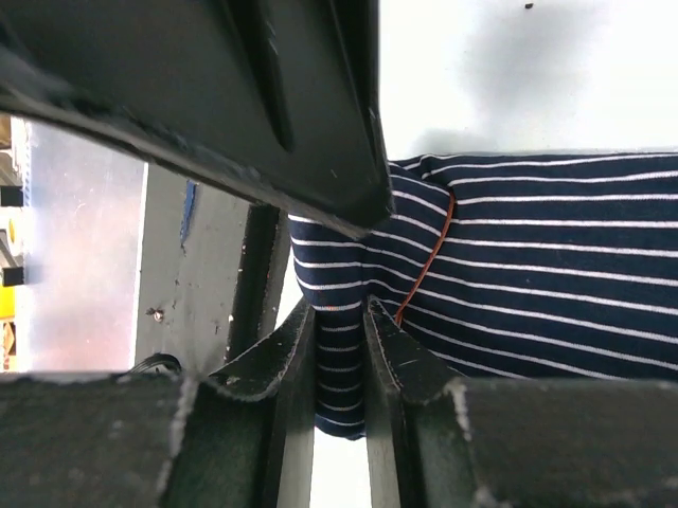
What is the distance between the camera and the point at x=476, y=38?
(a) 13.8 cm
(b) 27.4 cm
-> (a)
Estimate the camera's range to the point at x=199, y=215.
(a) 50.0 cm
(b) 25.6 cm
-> (b)
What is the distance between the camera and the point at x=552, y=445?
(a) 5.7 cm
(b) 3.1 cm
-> (b)
